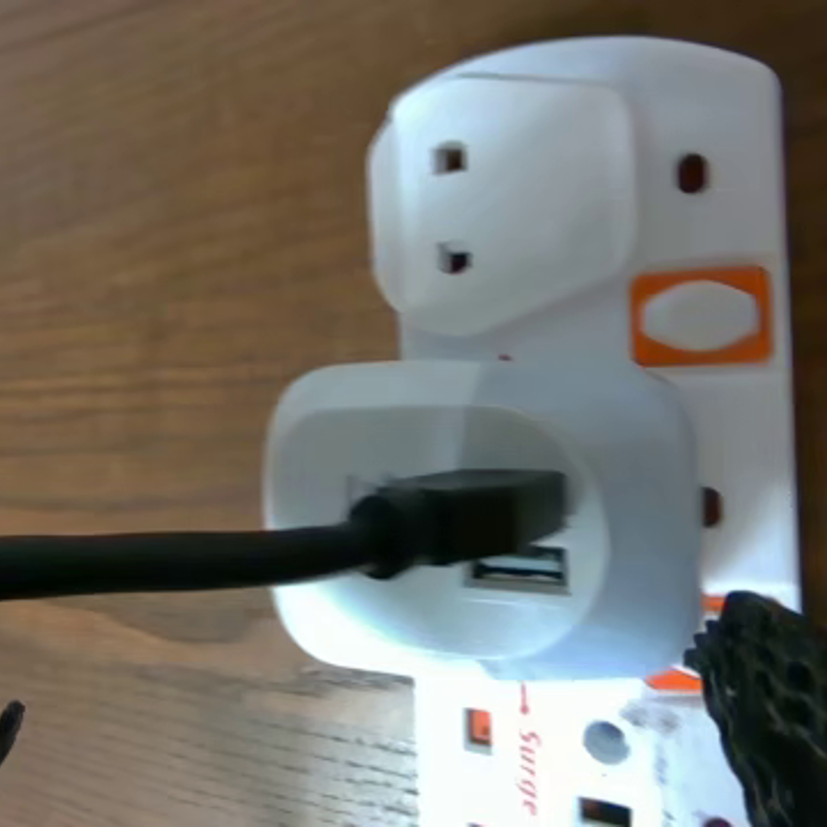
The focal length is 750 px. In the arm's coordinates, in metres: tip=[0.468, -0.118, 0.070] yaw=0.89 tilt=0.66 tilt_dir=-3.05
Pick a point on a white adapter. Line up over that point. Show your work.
White adapter: at (577, 164)
Spot straight below the gripper: (375, 642)
Offset right in the image: about 0.026 m
Offset up in the image: about 0.076 m
Image right, in the arm's axes = (cos(yaw), sin(yaw)) = (cos(0.89), sin(0.89)) = (0.629, 0.777)
Image up, in the arm's axes = (-sin(yaw), cos(yaw)) = (-0.777, 0.629)
Move = offset right * image right + offset up * image up = 0.026 * (0.629, 0.777) + 0.076 * (-0.777, 0.629) = (-0.043, 0.068) m
Goal = tip + move = (0.468, -0.118) + (-0.043, 0.068) = (0.425, -0.050) m
Length of the move = sqrt((-0.043)^2 + 0.068^2) = 0.080 m
Lined up to begin with (within 0.02 m)? 0.080 >= 0.02, so no
